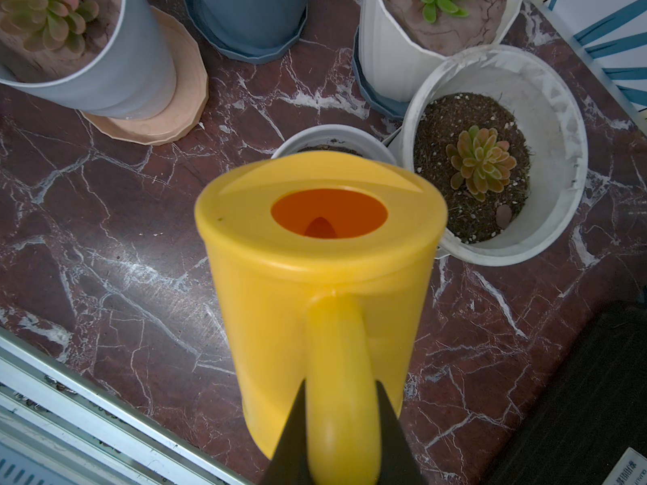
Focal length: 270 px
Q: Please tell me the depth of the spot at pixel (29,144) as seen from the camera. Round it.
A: About 0.32 metres.
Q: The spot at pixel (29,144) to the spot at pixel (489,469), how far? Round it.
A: About 0.46 metres apart.
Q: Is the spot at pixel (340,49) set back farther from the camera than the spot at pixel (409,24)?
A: yes
